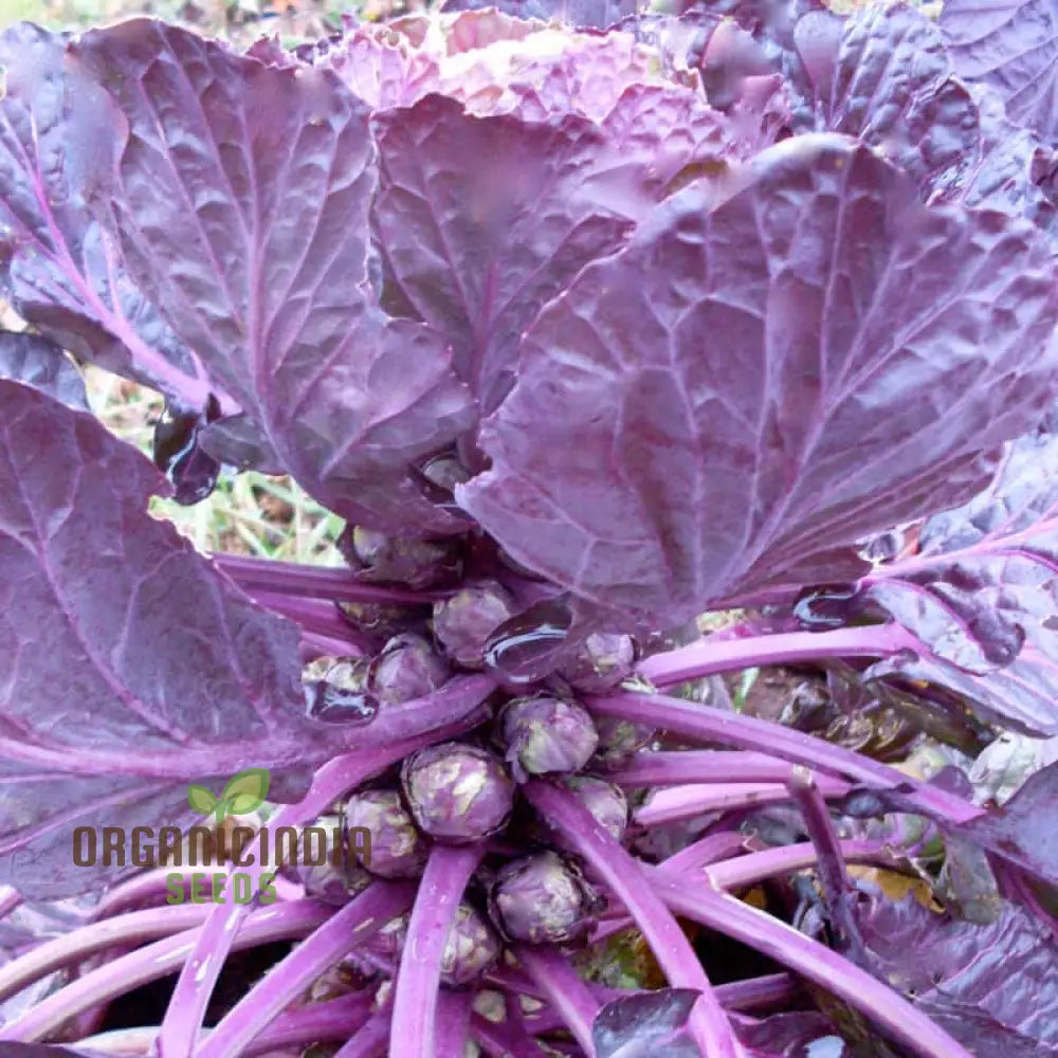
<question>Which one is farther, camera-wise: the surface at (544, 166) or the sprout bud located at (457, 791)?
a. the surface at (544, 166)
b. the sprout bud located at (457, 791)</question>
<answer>b</answer>
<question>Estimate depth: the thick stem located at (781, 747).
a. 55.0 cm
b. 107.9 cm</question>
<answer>a</answer>
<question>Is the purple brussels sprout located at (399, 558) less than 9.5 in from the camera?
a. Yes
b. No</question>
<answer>b</answer>
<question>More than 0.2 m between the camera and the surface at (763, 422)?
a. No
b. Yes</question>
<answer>b</answer>
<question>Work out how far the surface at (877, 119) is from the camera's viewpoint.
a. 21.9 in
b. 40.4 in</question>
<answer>a</answer>
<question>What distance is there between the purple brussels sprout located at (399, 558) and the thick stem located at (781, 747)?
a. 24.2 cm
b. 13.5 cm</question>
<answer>b</answer>
